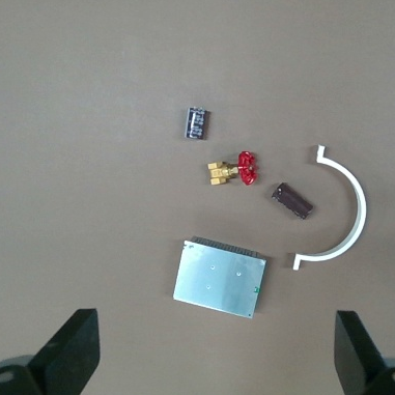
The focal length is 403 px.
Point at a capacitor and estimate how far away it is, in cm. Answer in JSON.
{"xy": [293, 201], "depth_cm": 61.9}
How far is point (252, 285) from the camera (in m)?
0.623
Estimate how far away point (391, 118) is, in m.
0.615
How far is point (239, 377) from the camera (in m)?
0.678
